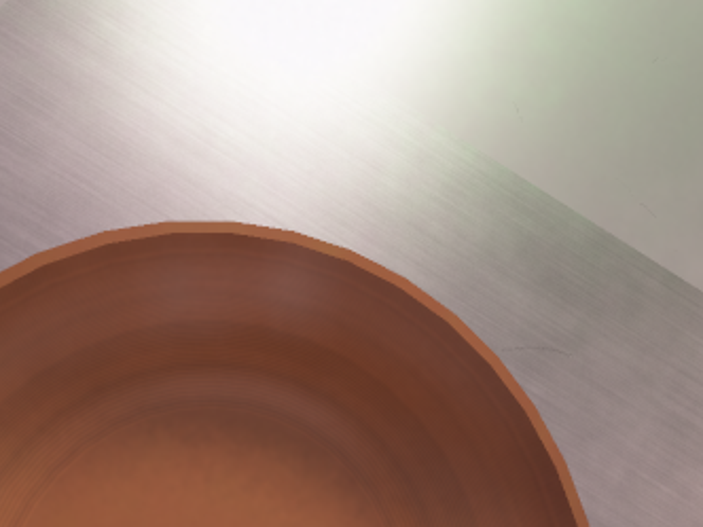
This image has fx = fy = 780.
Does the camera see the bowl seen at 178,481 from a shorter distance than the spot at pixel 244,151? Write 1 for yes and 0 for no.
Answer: 1
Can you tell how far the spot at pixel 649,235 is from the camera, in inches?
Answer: 10.1 in.
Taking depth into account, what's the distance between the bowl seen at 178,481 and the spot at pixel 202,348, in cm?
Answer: 3.2 cm.
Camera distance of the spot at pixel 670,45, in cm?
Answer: 29.4 cm.
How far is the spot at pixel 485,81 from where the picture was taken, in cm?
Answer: 26.0 cm.
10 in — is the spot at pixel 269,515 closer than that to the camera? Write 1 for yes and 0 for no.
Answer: 1
